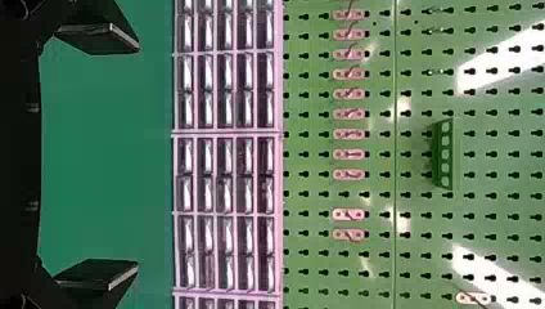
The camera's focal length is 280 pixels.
Prompt: Camera distance of point (x=88, y=238) (cm)? Just the number.
Response: 35.5

Prompt: Camera distance of point (x=531, y=137) (cm)? Just the number.
Response: 64.9

Prompt: Camera distance of point (x=321, y=202) (cm)? Just the number.
Response: 70.3

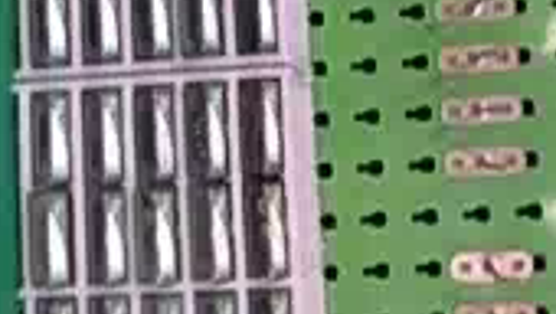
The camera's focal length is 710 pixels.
Prompt: Camera distance of point (x=446, y=132) (cm)? Just the number.
Response: 67.9

Prompt: Camera distance of point (x=403, y=53) (cm)? Just the number.
Response: 68.2

Prompt: Camera distance of point (x=1, y=165) (cm)? Just the number.
Response: 57.4

